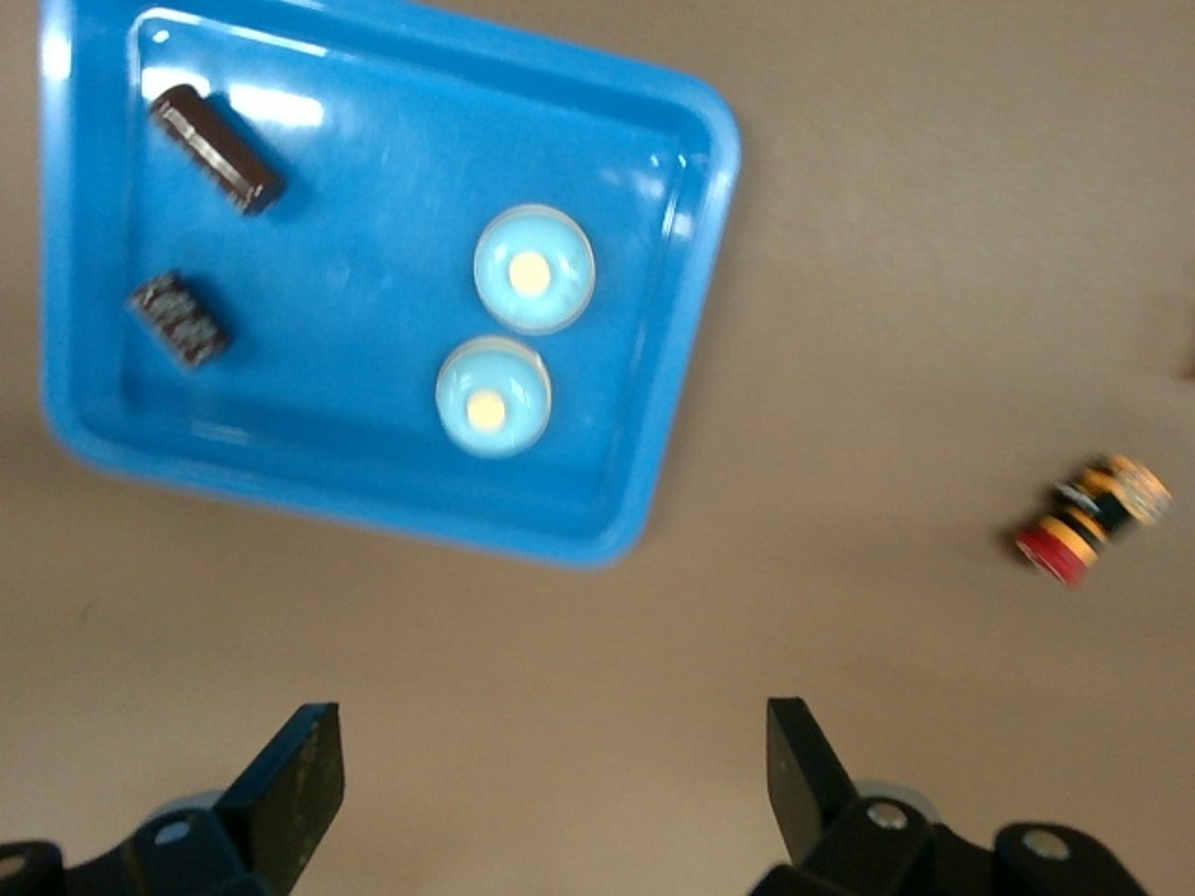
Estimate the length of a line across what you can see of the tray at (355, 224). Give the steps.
True size: about 33.0 cm
Opposite edges: (41, 193), (696, 326)
Size in pixels = sqrt((696 - 41)^2 + (326 - 193)^2) = 668 px
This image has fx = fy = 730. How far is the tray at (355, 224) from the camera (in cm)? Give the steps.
Distance = focal length * true size / size in pixels = 730 * 33.0 / 668 = 36.1 cm
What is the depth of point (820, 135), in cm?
37.8
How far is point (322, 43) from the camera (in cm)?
35.9
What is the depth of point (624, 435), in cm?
41.5
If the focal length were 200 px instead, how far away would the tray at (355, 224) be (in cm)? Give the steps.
Distance = focal length * true size / size in pixels = 200 * 33.0 / 668 = 9.9 cm
